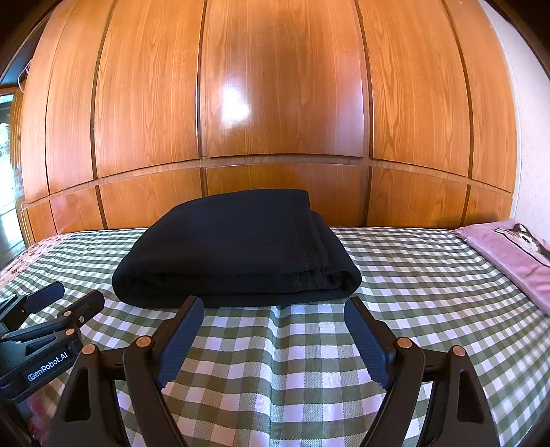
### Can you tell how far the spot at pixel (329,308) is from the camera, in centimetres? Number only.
21.4

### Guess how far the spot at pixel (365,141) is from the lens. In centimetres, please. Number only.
41.6

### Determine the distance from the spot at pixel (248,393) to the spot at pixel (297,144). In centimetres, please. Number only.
44.3

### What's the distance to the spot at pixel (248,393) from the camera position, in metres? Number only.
0.128

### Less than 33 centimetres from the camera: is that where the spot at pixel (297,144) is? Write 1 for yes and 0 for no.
0

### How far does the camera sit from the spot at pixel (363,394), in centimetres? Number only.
12.2

